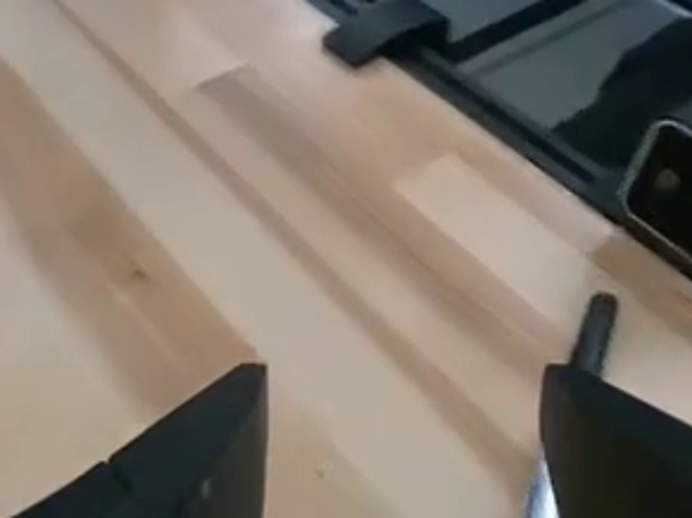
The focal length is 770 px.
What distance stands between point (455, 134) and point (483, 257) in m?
0.07

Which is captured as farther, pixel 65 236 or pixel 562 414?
pixel 65 236

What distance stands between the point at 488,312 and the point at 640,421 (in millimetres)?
186

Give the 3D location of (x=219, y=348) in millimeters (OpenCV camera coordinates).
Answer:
(-42, 30, 259)

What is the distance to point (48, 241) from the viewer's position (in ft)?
0.94

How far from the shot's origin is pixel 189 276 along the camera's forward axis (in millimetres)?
278

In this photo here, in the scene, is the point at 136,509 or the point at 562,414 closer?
the point at 136,509

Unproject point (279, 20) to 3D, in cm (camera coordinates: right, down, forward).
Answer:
(-3.3, -11.8, 38.3)

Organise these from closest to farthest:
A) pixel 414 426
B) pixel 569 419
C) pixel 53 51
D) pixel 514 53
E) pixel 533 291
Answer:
pixel 569 419, pixel 414 426, pixel 533 291, pixel 53 51, pixel 514 53

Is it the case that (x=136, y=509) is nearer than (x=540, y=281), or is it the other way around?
(x=136, y=509)

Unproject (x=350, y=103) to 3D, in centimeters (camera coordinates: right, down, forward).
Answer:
(0.2, -6.9, 34.2)

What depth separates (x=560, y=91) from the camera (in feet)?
5.39

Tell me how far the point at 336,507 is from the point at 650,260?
150mm

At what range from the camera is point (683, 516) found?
7.1 centimetres

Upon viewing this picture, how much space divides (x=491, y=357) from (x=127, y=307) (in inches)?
4.97

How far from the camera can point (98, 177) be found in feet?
1.02

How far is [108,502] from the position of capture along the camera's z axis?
0.07 m

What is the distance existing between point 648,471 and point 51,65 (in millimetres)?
345

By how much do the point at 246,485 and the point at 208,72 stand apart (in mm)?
295

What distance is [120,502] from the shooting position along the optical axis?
0.07 metres

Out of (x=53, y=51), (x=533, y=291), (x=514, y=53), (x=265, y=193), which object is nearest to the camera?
(x=533, y=291)

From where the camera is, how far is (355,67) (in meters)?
0.36

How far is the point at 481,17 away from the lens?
1814 mm
